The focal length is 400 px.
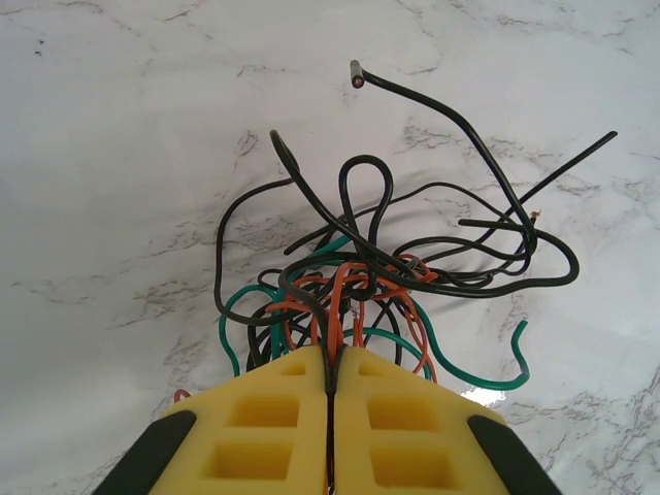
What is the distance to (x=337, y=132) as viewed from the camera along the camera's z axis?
0.669ft

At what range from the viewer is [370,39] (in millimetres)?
214

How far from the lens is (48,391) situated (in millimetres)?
164

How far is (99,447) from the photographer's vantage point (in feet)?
0.545

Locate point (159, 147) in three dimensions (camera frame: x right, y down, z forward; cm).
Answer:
(-7.8, -4.5, 18.4)

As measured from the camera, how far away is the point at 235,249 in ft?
0.613

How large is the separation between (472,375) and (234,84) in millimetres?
187

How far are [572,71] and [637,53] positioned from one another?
0.053 meters

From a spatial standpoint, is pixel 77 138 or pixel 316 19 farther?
pixel 316 19

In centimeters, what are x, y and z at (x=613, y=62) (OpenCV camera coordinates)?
(17.8, -11.5, 24.8)

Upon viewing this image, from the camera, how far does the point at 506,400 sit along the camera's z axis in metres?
0.208

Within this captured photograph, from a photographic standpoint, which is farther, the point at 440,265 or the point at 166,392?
the point at 440,265

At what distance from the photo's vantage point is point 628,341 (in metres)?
0.228

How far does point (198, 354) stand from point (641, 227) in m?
0.261

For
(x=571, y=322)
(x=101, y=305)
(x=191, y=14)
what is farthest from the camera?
(x=571, y=322)

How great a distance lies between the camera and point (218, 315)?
182 millimetres

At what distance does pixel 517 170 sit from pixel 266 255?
14.7 centimetres
